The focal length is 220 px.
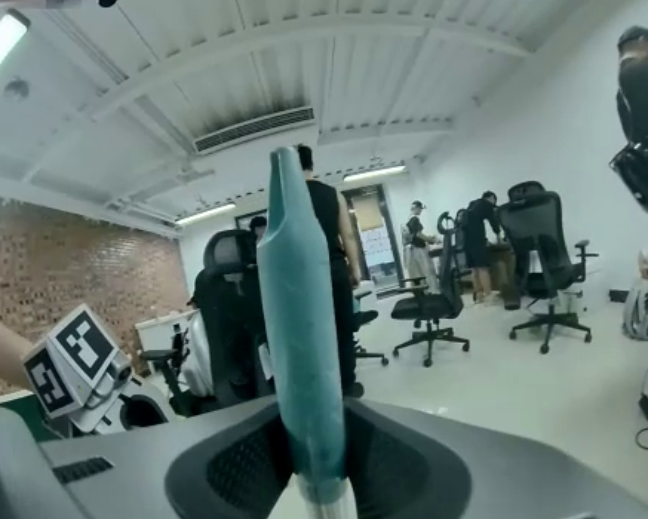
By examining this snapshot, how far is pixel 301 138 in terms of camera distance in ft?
8.383

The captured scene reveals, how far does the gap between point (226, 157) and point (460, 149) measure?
338.8cm

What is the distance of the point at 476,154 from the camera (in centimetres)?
279.0

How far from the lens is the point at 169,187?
2.851m

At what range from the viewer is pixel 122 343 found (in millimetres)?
2268

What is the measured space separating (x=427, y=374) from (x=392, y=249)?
3.276 m

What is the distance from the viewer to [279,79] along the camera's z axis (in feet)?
6.328

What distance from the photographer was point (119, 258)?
2.671 m

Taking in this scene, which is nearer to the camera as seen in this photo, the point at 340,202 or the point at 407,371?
the point at 340,202

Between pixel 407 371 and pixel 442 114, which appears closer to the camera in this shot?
pixel 407 371

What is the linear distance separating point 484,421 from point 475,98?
12.248 feet

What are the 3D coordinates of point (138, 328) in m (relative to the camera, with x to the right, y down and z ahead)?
(-2.733, 0.946, 2.630)

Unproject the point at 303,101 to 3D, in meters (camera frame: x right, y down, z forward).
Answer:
(-0.233, -1.825, 2.339)

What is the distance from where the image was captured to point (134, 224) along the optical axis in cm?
305.4

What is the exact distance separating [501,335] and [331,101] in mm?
3023

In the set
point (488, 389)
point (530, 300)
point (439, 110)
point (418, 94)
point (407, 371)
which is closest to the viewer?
point (488, 389)

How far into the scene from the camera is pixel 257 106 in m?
2.218

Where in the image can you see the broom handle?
(300,309)
